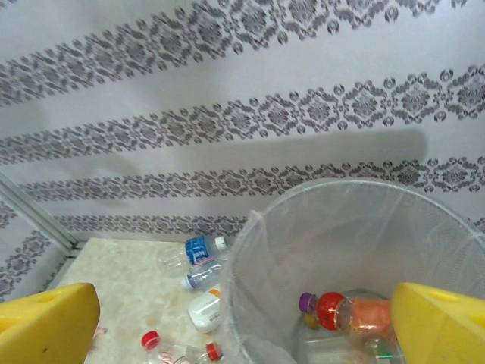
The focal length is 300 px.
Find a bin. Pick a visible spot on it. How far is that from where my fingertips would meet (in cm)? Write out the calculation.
Where the fingertips would meet: at (244, 297), depth ≈ 9.3 cm
Bin: at (344, 234), depth ≈ 44.3 cm
Forward = object depth − fingertip depth = 44.3 − 9.3 = 35.0 cm
Right of the fingertips ≈ 15.1 cm
Down from the fingertips ≈ 3.8 cm
Straight-line distance = √(forward² + right² + down²) = √(35.0² + 15.1² + 3.8²) = 38.3 cm
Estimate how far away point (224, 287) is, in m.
0.326
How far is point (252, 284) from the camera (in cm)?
37.5
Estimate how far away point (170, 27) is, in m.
0.386
